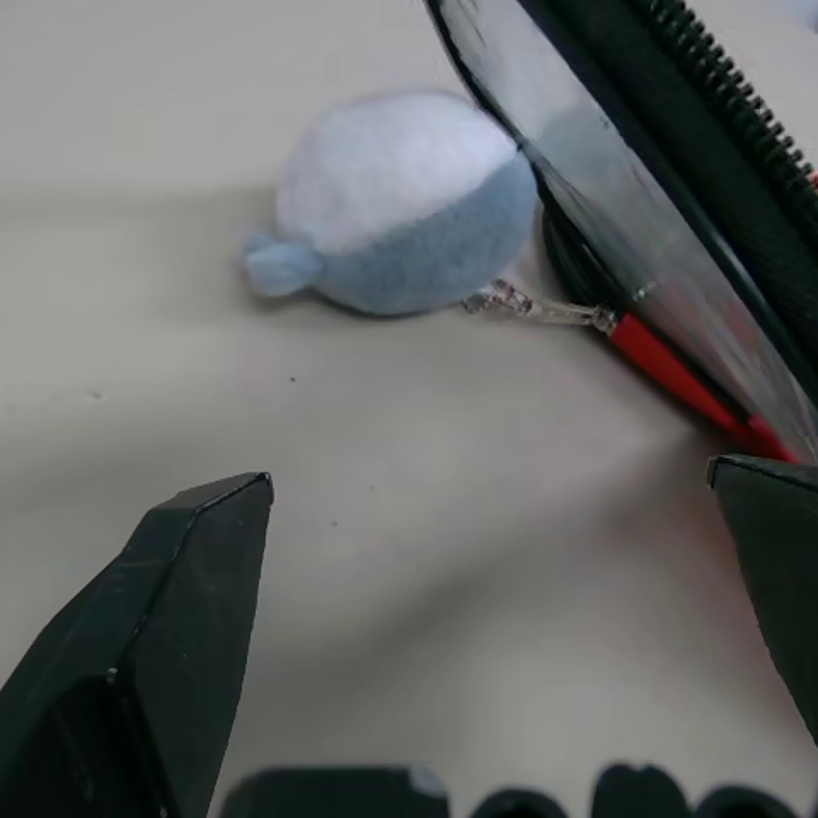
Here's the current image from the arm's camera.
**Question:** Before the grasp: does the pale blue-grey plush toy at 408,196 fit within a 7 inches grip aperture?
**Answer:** Yes.

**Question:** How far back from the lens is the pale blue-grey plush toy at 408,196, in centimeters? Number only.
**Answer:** 18.1

